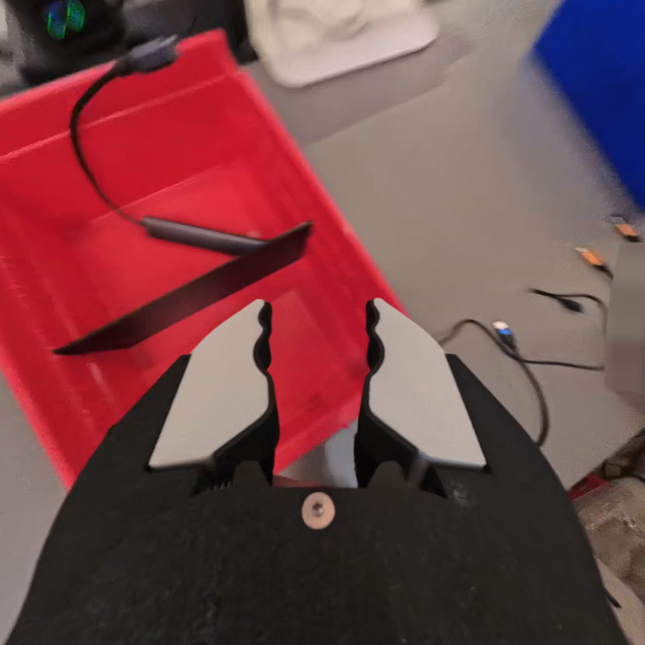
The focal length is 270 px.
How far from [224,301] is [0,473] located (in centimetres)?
22.9

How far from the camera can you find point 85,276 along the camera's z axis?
0.25m

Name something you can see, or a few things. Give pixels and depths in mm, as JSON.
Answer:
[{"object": "blue block", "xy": [600, 87], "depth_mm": 323}, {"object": "red plastic bin", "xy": [181, 167], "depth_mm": 264}, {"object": "black divider strip", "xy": [195, 289], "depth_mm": 207}]

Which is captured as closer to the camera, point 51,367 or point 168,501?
point 168,501

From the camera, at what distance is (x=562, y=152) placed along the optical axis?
347 mm

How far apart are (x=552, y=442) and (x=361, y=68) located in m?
0.48

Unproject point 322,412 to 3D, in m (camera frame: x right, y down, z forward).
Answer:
(0.000, 0.075, 0.227)

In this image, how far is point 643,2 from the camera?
0.27 metres

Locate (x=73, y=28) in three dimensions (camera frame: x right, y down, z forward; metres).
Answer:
(-0.221, -0.261, 0.240)

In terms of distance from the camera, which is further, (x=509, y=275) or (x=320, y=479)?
(x=509, y=275)

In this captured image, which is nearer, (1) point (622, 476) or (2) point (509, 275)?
(2) point (509, 275)

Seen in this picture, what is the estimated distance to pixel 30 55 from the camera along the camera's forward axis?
252 mm

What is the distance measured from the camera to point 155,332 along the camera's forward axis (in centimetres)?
24.5

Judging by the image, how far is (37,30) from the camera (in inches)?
8.96

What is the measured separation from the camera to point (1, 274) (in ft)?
0.57

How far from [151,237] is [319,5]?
0.34m

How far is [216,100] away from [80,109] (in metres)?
0.10

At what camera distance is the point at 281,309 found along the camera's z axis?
27.0 centimetres
